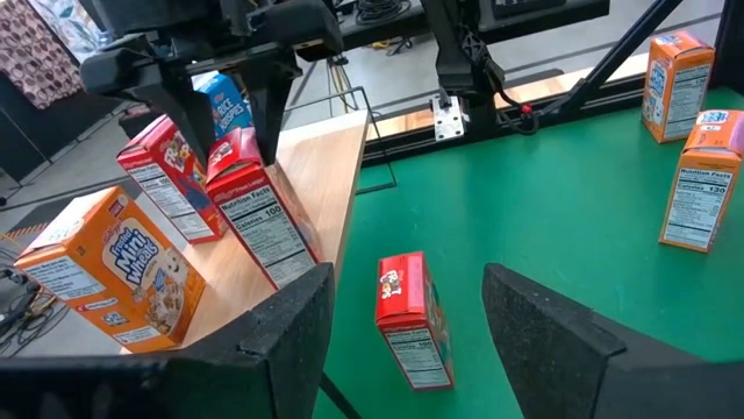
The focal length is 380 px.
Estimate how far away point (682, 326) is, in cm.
34.0
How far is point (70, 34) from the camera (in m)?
4.554
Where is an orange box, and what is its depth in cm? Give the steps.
Position in the image: (101, 257)
Endpoints: (57, 216), (184, 335)
Span in the image = sqrt((184 - 57)**2 + (335 - 216)**2) = 174 px
Physical span ~ 13.1 cm
Depth = focal length * physical span / span in the image = 380 * 13.1 / 174 = 28.6 cm
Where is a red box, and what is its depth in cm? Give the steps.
Position in the image: (158, 161)
Endpoints: (138, 134), (224, 231)
Span in the image = sqrt((224 - 138)**2 + (231 - 134)**2) = 130 px
Physical span ~ 12.6 cm
Depth = focal length * physical span / span in the image = 380 * 12.6 / 130 = 36.8 cm
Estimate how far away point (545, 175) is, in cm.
54.5
